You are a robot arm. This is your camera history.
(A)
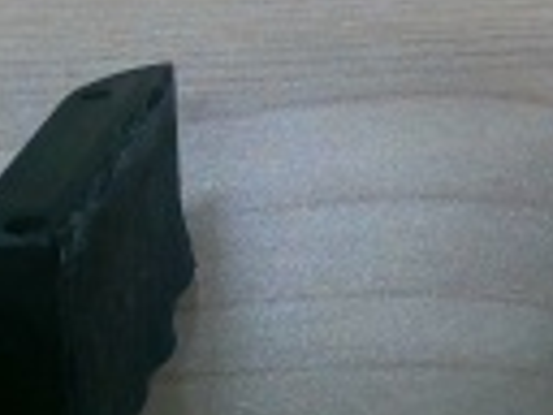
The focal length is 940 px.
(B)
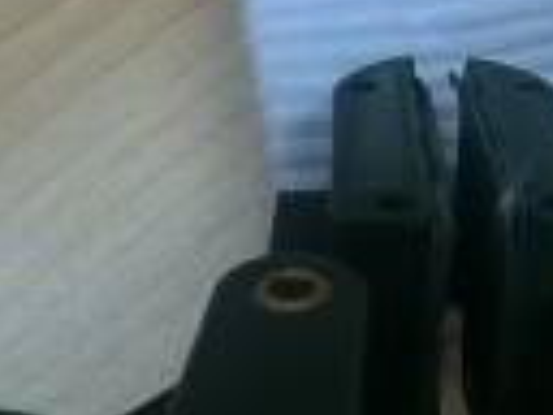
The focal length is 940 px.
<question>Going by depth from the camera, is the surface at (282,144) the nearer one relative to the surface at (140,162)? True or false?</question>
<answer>true</answer>
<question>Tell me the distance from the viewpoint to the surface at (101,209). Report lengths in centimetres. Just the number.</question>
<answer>13.0</answer>
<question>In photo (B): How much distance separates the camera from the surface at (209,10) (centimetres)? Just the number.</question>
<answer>13.7</answer>
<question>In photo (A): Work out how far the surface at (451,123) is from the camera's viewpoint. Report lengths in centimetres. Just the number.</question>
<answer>11.6</answer>
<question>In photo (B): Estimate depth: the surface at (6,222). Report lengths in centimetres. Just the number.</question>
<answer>13.2</answer>
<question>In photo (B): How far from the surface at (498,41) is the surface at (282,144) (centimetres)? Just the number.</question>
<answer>2.8</answer>
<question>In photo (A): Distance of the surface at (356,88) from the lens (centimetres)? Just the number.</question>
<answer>11.8</answer>
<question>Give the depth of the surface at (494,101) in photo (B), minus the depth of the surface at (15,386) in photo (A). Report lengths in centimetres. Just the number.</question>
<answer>2.1</answer>
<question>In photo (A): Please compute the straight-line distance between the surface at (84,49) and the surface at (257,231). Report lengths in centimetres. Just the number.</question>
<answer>3.5</answer>
